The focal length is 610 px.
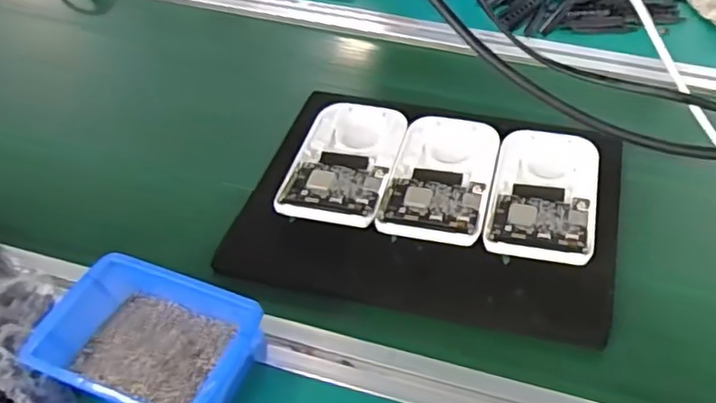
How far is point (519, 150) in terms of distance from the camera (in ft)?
1.961

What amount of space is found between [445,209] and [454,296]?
0.082 m

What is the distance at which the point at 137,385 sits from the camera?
0.484m

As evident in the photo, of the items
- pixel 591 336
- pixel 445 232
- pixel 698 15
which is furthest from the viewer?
pixel 698 15

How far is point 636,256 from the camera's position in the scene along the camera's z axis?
0.504m

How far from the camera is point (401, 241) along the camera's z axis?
0.550m

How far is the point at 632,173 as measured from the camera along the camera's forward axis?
1.893ft

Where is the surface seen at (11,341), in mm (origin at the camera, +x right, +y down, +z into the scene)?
(-253, 104, 509)

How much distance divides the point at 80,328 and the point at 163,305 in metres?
0.059

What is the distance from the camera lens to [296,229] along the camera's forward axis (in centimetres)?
57.0

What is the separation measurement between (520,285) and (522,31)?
37.7cm

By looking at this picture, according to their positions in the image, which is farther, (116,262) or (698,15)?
(698,15)

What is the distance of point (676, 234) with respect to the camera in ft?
1.660

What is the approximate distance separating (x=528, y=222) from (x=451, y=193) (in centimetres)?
7.9

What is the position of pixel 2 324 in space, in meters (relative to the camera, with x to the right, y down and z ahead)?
(-0.260, 0.092, 0.512)

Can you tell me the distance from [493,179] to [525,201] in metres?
0.038

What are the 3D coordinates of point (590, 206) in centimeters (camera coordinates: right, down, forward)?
(21.5, 0.5, 53.8)

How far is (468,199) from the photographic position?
1.855 feet

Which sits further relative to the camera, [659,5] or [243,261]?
[659,5]

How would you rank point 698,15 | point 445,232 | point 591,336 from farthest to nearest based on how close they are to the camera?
1. point 698,15
2. point 445,232
3. point 591,336

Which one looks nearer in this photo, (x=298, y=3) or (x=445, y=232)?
(x=445, y=232)

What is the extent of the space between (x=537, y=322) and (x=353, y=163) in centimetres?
23.9

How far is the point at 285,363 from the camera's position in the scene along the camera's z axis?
50.6 cm
